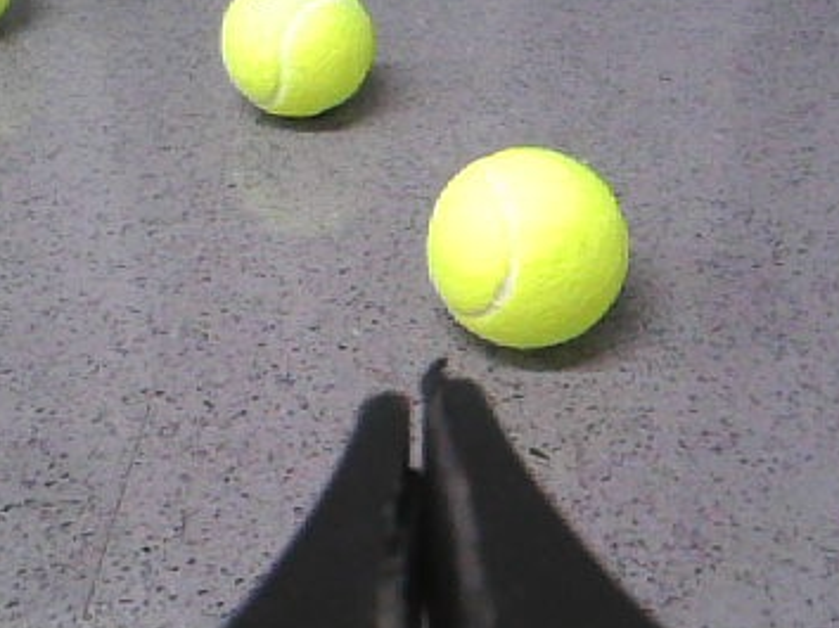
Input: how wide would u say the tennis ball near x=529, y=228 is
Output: about 6.5 centimeters
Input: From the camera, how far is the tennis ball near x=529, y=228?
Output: about 36.4 centimeters
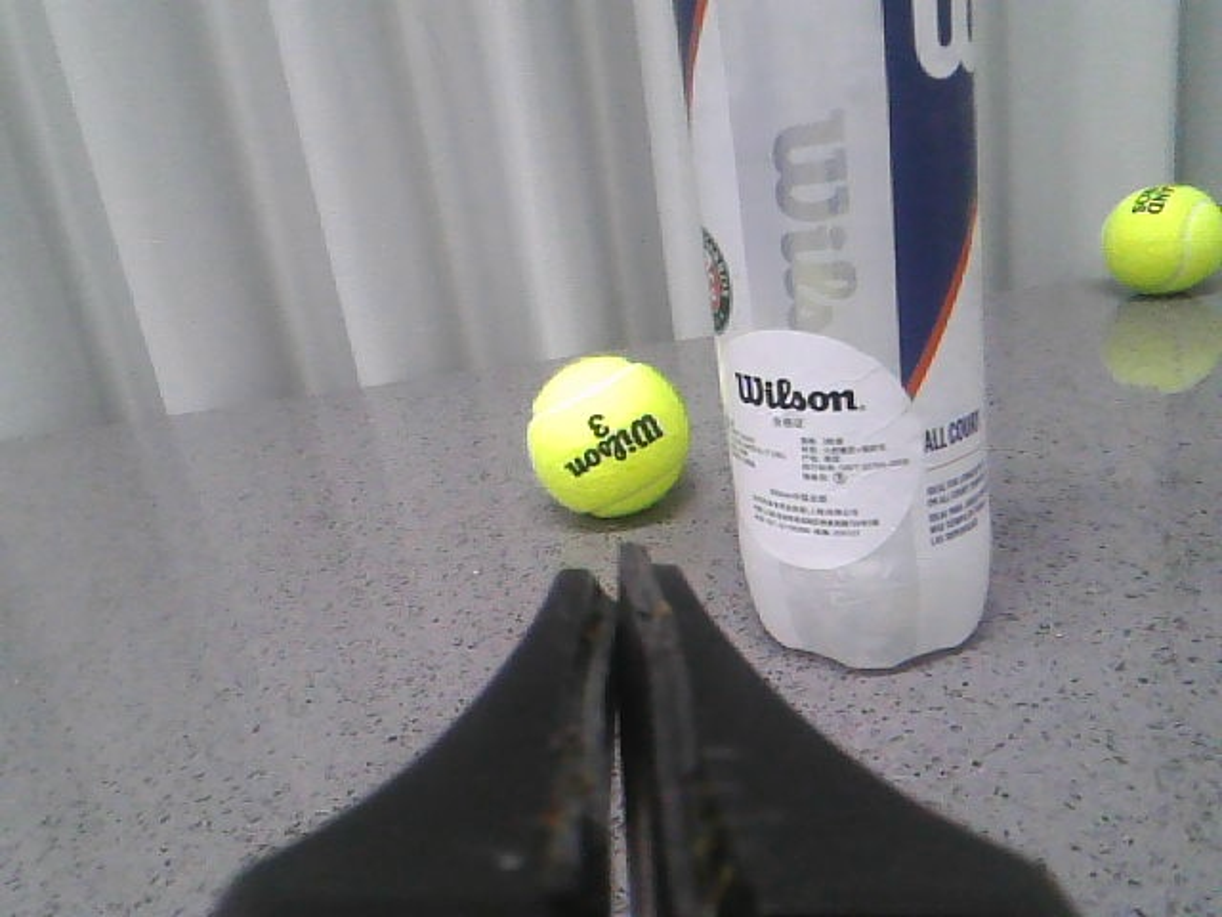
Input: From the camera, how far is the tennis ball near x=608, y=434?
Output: about 36.6 centimeters
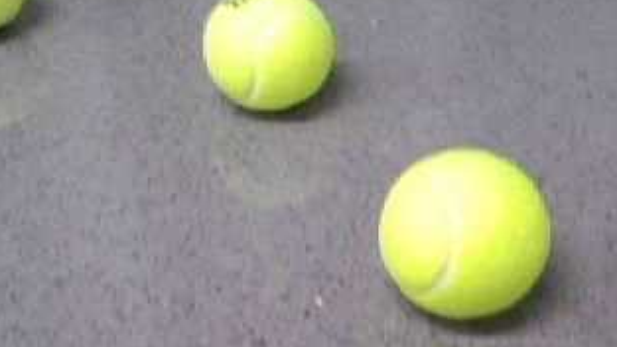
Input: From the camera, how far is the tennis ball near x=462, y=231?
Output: about 35.6 centimeters
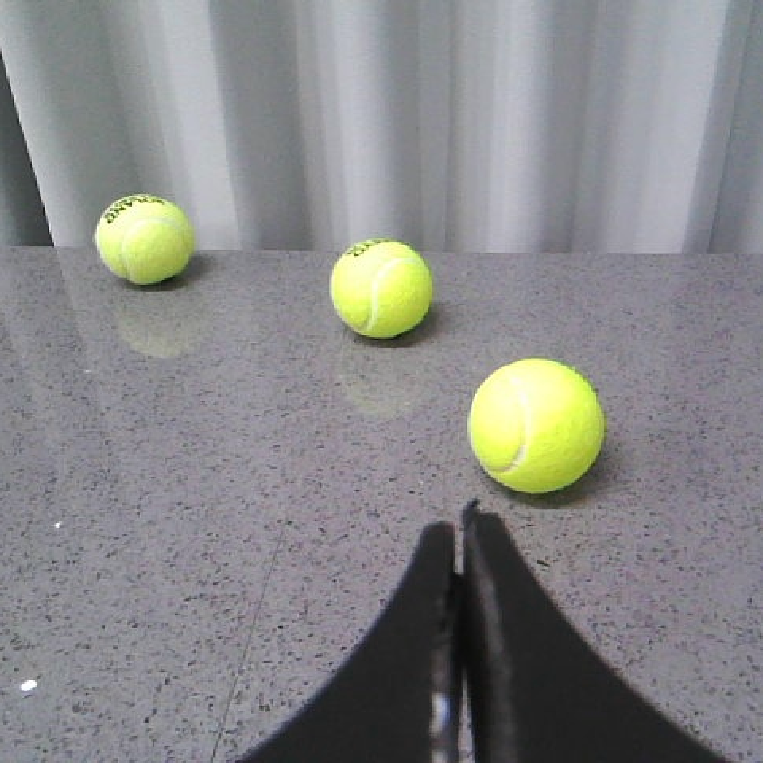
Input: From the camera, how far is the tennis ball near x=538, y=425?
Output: about 36.2 centimeters
